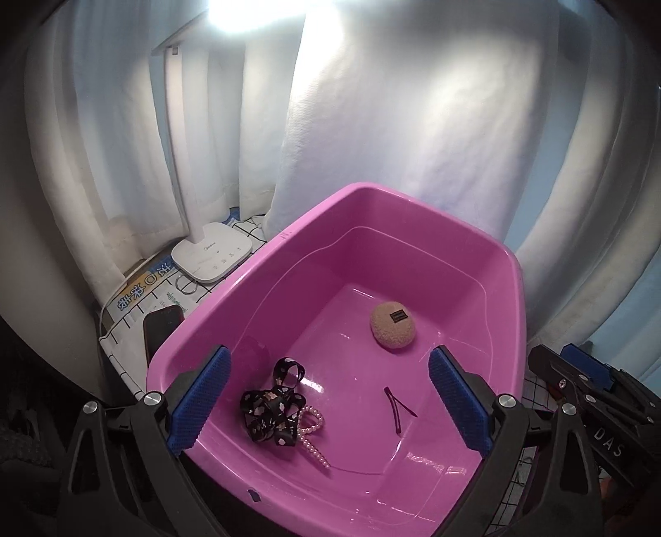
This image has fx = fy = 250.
If a detector's box for the thin dark hair clip landed squarely on the dark phone, is the box displaced to the right or left of where it belongs?
left
To move the dark phone farther from the middle of the picture, which way would it have to go, left or right?
left
